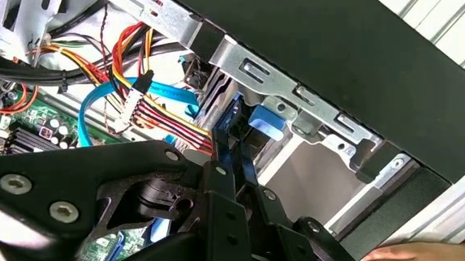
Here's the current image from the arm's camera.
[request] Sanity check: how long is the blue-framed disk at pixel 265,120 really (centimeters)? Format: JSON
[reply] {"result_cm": 1.6}
